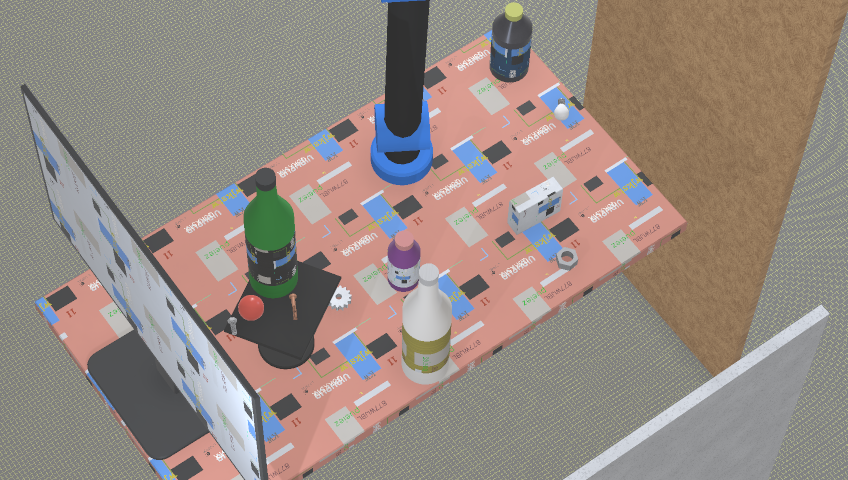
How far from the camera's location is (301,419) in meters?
3.554

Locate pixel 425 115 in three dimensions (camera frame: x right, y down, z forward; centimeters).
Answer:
(0.2, -20.3, 367.3)

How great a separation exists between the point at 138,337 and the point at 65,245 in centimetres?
116.1

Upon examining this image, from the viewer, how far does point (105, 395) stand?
140.21 inches

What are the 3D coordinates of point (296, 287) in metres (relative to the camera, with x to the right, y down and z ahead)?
(-0.199, 0.074, 3.511)

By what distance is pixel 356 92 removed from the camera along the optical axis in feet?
16.165

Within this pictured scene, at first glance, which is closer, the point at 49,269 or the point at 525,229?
the point at 525,229

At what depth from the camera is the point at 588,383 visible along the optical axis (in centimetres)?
458.4

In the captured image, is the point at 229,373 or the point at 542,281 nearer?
the point at 229,373

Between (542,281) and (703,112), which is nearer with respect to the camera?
(542,281)

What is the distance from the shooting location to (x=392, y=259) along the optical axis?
3596mm

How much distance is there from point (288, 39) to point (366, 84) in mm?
210

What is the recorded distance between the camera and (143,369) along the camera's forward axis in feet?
11.751

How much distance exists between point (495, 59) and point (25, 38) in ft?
5.014

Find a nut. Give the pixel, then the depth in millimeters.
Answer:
(567,253), 3702 millimeters

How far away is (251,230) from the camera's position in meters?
3.341

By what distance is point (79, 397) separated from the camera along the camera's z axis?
4.549 m

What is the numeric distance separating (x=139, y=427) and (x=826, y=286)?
1754mm
